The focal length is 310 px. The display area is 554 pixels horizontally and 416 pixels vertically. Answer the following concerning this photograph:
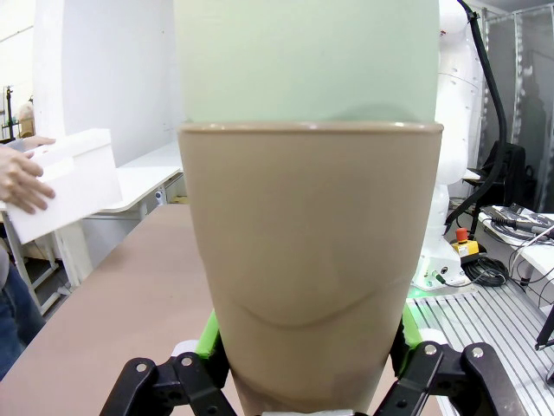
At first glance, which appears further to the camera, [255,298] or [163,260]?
[163,260]

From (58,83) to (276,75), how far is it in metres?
2.074

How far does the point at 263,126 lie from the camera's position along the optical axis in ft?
0.205

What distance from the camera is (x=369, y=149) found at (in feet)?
0.204

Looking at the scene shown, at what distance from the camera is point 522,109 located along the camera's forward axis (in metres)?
2.417

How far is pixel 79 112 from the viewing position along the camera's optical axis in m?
1.679

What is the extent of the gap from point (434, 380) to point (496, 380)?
2.1 centimetres

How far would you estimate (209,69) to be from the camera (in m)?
0.067

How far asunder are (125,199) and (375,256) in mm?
1147

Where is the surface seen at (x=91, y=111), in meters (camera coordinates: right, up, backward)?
(-1.282, 0.710, -1.818)

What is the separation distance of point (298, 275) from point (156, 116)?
10.608 ft

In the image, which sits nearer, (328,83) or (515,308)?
(328,83)

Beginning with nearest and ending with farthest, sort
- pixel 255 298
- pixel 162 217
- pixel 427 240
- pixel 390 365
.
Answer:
pixel 255 298 → pixel 390 365 → pixel 427 240 → pixel 162 217

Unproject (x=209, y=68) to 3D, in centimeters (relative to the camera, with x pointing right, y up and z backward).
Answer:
(-1.6, 3.4, -6.7)

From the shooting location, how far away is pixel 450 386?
82 millimetres

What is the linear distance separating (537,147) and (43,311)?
4503 mm

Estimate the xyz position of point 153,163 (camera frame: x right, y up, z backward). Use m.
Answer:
(-0.826, 0.341, -1.966)

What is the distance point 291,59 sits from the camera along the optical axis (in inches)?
2.46

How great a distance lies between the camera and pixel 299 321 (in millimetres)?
82

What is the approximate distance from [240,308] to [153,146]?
3099 millimetres

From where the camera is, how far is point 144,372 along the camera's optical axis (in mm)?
86

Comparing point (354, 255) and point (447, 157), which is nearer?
point (354, 255)

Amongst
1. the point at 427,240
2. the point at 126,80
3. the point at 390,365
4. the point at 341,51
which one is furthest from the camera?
the point at 126,80
